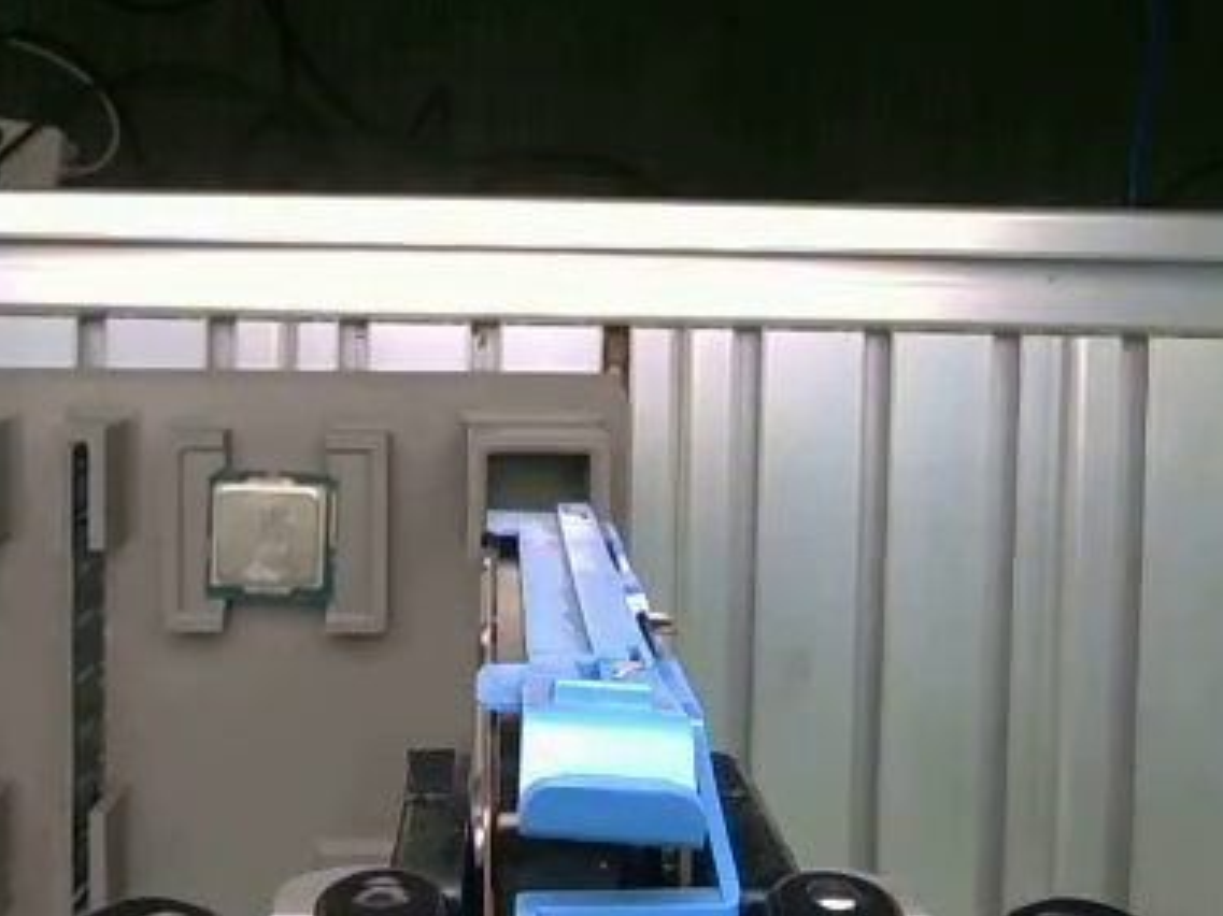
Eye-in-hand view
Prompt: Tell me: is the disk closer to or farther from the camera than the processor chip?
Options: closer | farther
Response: closer

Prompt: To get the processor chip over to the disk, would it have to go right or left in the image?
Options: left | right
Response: right

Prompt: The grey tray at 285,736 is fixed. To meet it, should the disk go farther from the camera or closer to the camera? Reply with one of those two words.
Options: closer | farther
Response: farther

